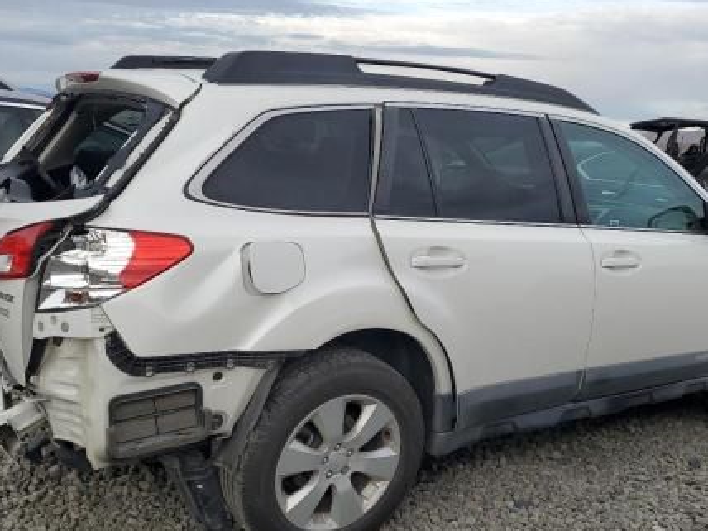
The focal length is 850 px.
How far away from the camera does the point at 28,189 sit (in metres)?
3.24

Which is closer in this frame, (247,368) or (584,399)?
(247,368)

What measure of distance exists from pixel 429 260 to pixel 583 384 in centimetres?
106

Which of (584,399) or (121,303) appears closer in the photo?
(121,303)

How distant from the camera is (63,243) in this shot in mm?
2657

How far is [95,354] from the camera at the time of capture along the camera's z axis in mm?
2598

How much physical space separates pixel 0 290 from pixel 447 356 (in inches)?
62.5

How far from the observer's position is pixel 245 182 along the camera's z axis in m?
2.82

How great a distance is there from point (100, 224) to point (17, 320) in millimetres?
480

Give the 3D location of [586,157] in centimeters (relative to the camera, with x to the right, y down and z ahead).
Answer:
(103, -47, 373)

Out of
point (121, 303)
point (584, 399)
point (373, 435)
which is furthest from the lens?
point (584, 399)

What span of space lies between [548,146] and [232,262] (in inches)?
62.7

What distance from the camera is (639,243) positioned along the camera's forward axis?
3.72 metres

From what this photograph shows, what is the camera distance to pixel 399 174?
3144 mm

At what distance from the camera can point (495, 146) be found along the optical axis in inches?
136

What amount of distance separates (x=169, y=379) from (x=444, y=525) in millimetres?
1330

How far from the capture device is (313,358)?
2.91 meters

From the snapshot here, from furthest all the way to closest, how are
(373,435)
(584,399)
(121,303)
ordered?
(584,399) > (373,435) > (121,303)

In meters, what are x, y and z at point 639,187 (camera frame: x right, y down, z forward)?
(1.33, -0.36, 3.91)

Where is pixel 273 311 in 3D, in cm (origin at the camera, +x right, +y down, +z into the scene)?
(-26, 15, 275)

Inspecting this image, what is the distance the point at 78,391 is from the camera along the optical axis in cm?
268

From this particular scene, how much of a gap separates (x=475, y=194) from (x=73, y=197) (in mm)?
1482

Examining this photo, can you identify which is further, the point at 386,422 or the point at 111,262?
the point at 386,422
